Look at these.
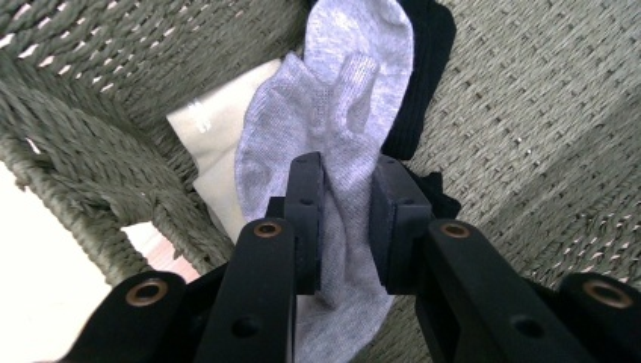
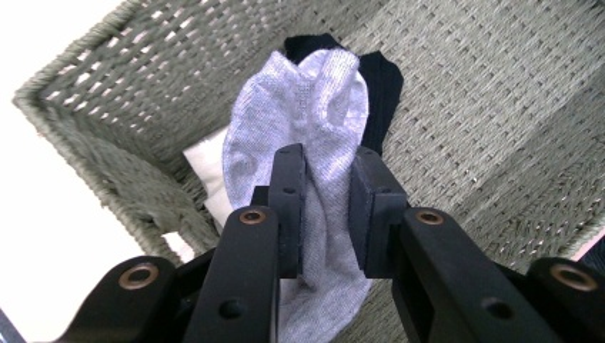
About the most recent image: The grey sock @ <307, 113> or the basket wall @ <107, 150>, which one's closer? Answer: the grey sock
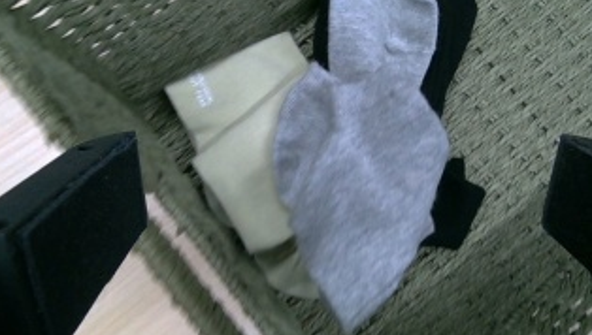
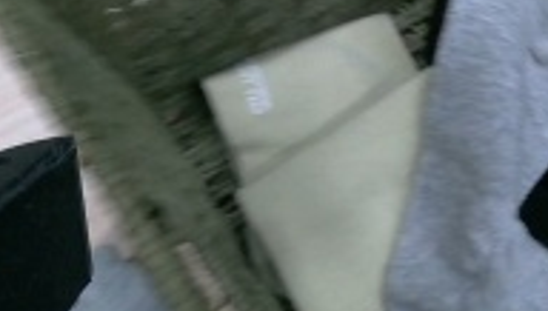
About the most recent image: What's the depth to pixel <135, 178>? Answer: 5.7 inches
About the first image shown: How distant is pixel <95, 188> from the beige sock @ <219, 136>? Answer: 3.2 inches
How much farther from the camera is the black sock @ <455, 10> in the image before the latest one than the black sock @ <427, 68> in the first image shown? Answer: 1.4 inches
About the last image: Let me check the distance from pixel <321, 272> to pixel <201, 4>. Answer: 4.6 inches
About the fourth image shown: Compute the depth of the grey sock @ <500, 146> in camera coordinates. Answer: 7.0 inches
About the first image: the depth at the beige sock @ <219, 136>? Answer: 7.5 inches
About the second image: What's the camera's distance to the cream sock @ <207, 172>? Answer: 9.2 inches
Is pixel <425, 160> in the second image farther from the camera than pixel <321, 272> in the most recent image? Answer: yes
